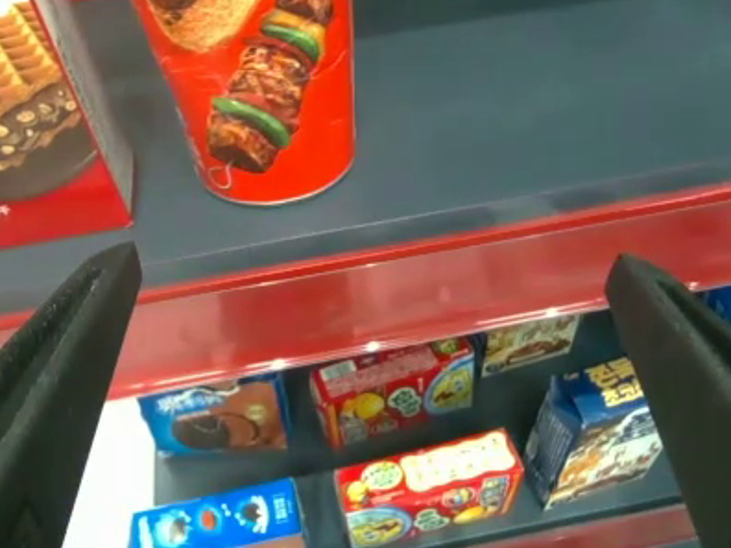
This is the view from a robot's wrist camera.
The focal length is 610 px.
### From the camera, how far is the point at (198, 30)? A rough figure will do.
18 cm.

### Estimate the distance between the camera and the point at (61, 340). A rough figure will do.
9 cm.

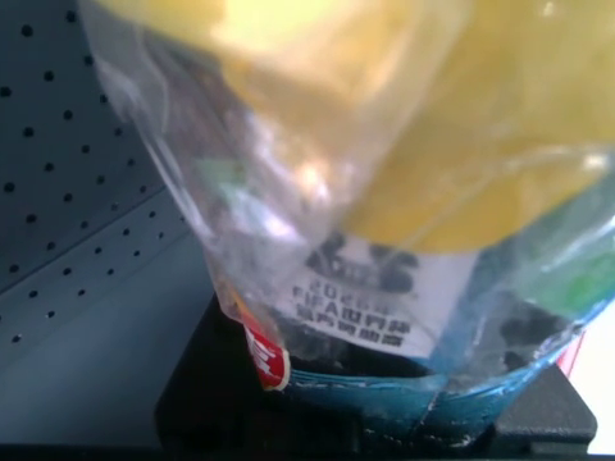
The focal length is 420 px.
### From the camera, how far is the point at (74, 103)? A rough figure will do.
26 cm.

### Estimate the distance between the camera and the point at (87, 150). A rough figure will do.
28 cm.

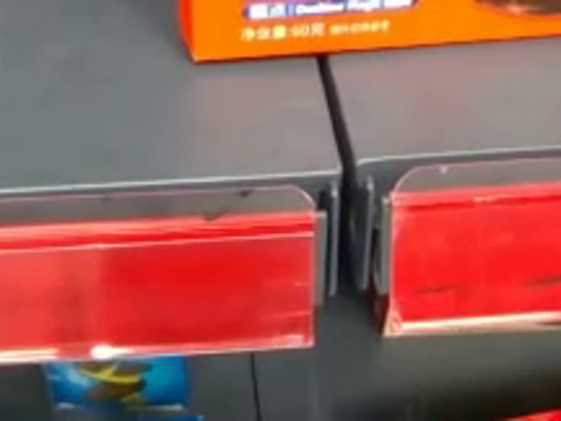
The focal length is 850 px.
### From the camera, how far is the point at (19, 323)? A rough figure will do.
23 cm.

### Estimate the distance between the camera and the point at (499, 344). A rough figure will do.
67 cm.

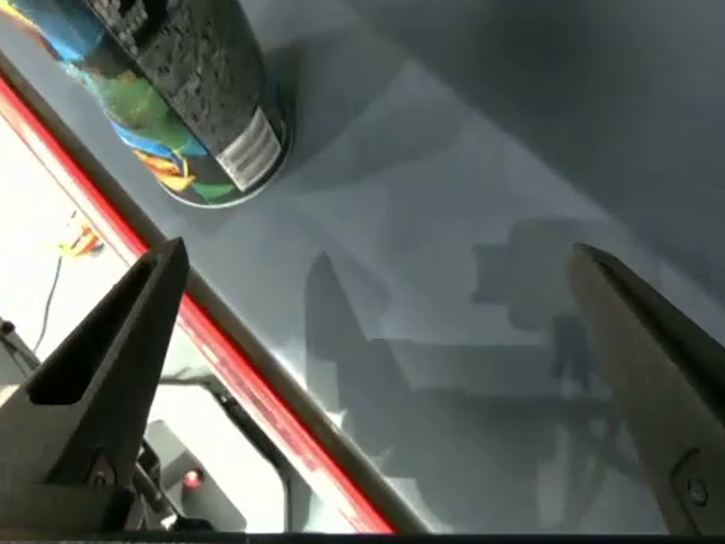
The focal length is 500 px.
### From the camera, how far is the point at (248, 472)? A rough figure will do.
84 cm.

### Estimate the distance between the camera and the point at (707, 59). A rough figure will do.
23 cm.

